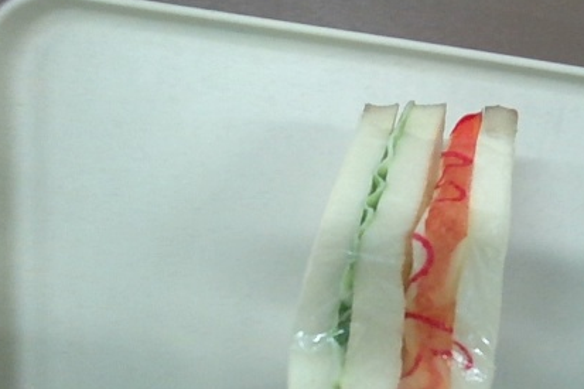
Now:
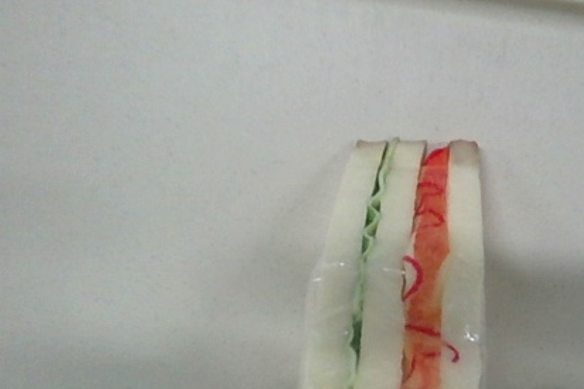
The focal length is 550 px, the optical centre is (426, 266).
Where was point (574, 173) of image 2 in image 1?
out of view
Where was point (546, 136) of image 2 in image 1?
out of view
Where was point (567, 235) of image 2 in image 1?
out of view
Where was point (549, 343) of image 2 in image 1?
out of view
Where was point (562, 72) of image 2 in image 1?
out of view
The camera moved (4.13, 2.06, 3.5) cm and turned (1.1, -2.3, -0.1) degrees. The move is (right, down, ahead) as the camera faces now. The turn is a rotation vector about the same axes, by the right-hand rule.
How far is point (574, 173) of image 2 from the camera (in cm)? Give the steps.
Same point in image 1: out of view, so can't triangulate
Estimated depth ≈ 21.0 cm
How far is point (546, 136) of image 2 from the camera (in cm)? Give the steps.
Same point in image 1: out of view, so can't triangulate
Estimated depth ≈ 20.7 cm
